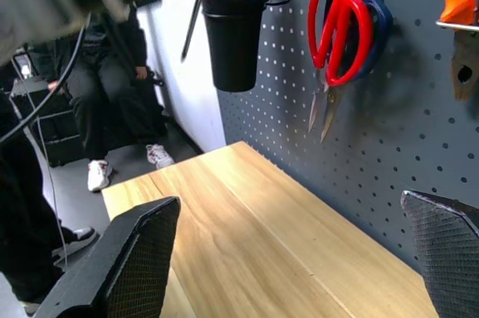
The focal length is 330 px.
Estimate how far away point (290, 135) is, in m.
0.556
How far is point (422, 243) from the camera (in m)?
0.093
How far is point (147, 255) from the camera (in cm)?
7.5
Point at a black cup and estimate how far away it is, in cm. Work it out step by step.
Location: (233, 36)
Opposite edges: (207, 37), (258, 43)
Size in the image = sqrt((258 - 207)^2 + (43 - 37)^2) = 51 px
Physical size ≈ 6.8 cm
Depth = focal length * physical size / size in the image = 330 * 6.8 / 51 = 44.0 cm
